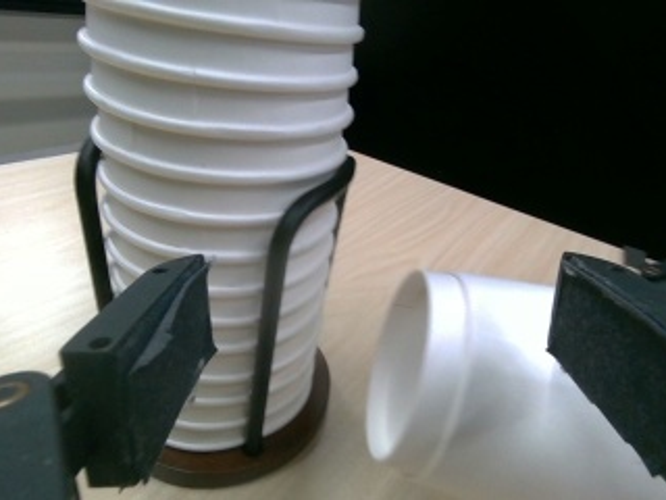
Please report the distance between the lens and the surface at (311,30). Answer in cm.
The camera is 12 centimeters from the surface at (311,30).
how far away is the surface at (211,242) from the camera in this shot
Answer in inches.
Maybe 5 inches.
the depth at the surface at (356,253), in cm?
That's 37 centimeters.
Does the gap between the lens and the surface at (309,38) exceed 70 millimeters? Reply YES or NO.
YES
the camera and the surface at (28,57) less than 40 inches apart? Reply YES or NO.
NO
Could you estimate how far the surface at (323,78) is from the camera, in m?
About 0.13 meters from the camera.
